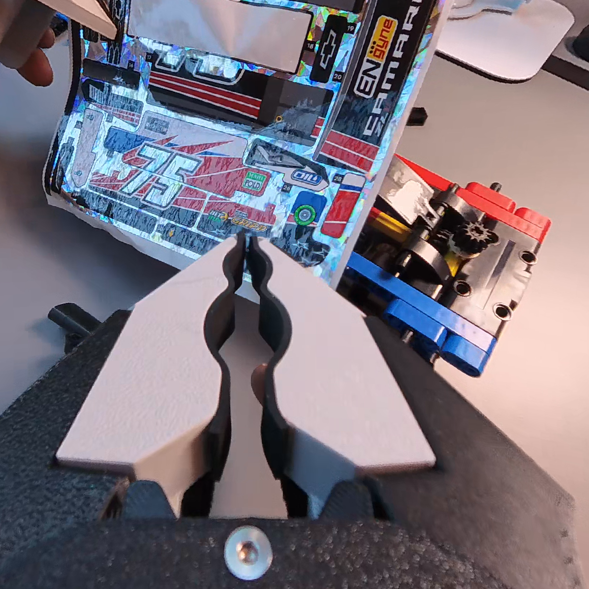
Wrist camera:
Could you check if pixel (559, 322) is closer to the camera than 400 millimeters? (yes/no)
yes
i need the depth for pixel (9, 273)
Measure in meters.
0.183 meters
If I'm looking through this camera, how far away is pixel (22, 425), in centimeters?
6.5 centimeters
